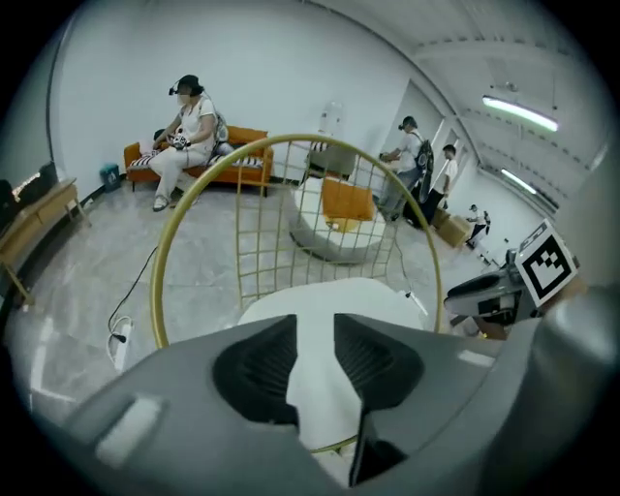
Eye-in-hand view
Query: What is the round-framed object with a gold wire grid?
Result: A chair with a wire back
Query: how far is the point at 423,143 from the point at 213,133 in real life
Result: 2669 millimeters.
Query: How far do you reckon the orange sofa at 252,175 is from the point at 313,259?
Result: 1108 millimeters.
Query: In this picture, how far from the camera is the orange sofa at 252,175?
Result: 1415 millimeters.
Query: Depth to the point at 424,283, please.
Result: 1268 millimeters.
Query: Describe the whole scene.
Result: A gripper's dark jaws point toward a chair with a round, gold wire back in a bright room with white walls and a shiny grey floor. Behind it are a white round piece of furniture with an orange cushion and an orange sofa where a person in light clothes and a dark cap sits. More people stand or bend on the right, near boxes and a black-and-white square marker.
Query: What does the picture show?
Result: A fisheye view from a gripper facing a gold wire-backed chair in a white room with several people and an orange sofa.
